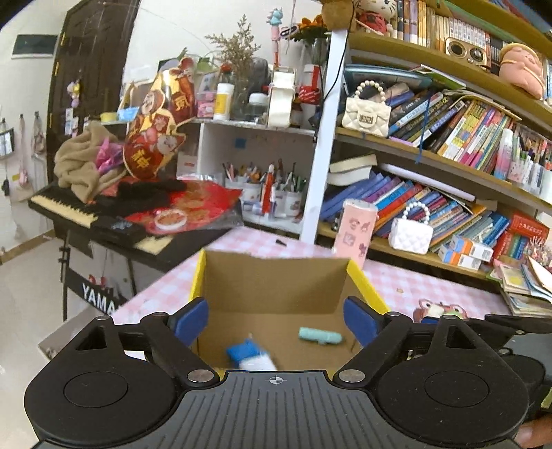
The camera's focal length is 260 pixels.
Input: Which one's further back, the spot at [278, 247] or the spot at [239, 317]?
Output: spot at [278, 247]
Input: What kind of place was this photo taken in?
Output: A cluttered room indoors
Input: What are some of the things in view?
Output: Books, shelves, white handbags, an open box, pens, a piano-style keyboard
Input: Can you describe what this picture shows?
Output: A black gripper is positioned at an open box holding a couple of small items on a table, with crowded bookshelves and a keyboard instrument behind it.
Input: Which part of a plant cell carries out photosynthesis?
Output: The chloroplast
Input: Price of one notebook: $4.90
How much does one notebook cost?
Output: $4.90
